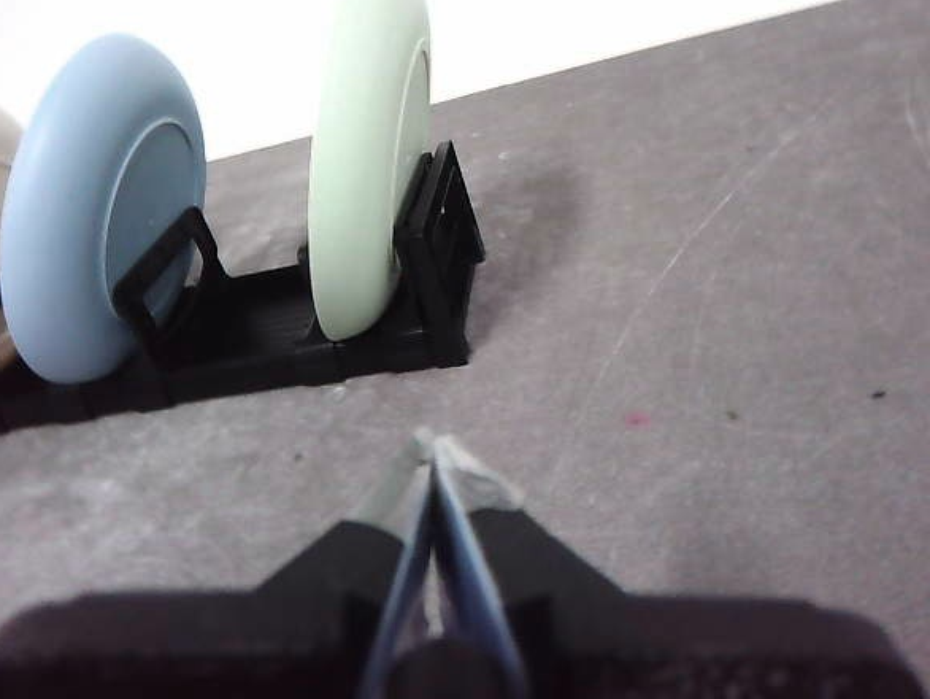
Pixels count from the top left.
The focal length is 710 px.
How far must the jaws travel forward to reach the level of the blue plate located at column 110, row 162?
235mm
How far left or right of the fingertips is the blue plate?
Left by 156mm
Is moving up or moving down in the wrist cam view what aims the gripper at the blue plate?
Up
